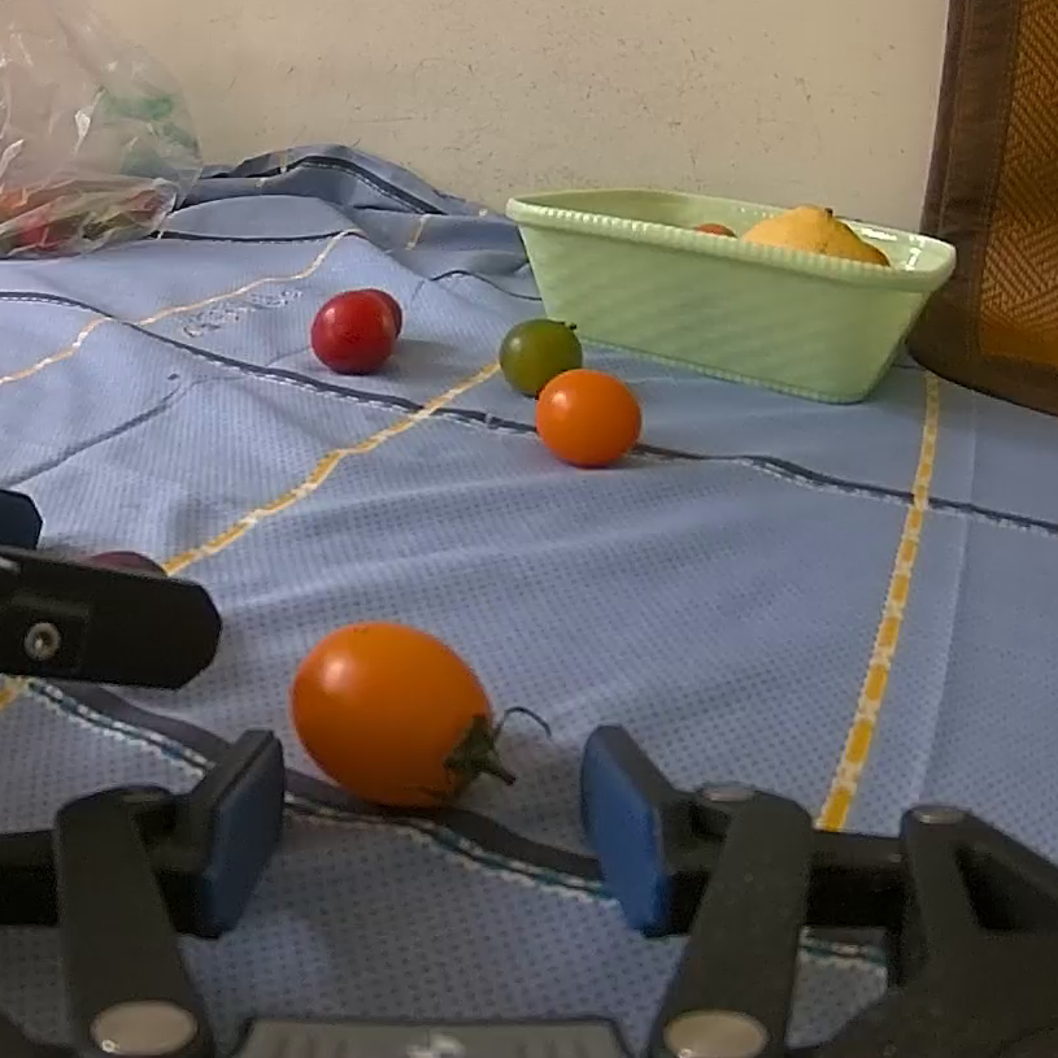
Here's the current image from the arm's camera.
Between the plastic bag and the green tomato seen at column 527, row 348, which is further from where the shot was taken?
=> plastic bag
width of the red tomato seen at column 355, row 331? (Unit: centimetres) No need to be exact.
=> 3
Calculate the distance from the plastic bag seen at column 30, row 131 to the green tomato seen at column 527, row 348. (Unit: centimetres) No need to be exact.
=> 40
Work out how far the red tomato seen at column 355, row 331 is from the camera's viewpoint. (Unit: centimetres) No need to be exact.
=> 33
